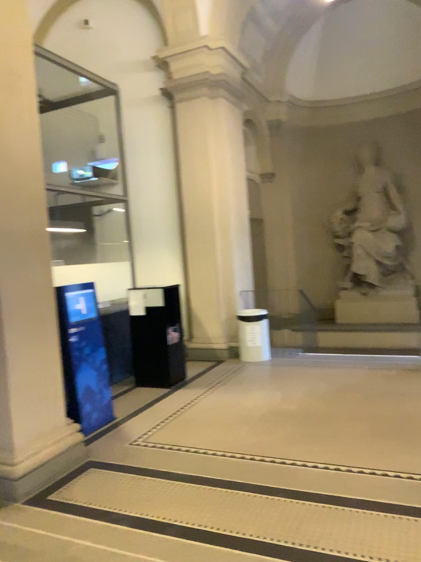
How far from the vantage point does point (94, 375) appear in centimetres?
449

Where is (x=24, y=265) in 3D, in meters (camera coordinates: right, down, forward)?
(-1.39, -0.07, 3.51)

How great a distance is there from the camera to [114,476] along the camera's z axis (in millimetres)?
3393

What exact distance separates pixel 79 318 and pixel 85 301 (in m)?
0.18

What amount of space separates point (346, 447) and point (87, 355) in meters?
2.43

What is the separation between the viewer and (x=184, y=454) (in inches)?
145

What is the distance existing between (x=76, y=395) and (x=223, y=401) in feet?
4.94

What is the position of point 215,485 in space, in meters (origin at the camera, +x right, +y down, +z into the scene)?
(0.04, 1.42, 3.17)

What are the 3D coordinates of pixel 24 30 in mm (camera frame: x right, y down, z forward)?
(-1388, -1826, 3506)

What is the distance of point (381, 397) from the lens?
474cm

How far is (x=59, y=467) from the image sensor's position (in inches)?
140

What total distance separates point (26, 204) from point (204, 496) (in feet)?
7.99

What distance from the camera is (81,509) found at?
2973mm

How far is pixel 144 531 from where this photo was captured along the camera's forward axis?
269 cm

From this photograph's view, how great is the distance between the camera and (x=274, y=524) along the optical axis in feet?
8.73

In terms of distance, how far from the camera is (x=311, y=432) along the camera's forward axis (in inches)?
156

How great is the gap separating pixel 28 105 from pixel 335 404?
380 cm

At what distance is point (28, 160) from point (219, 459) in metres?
2.67
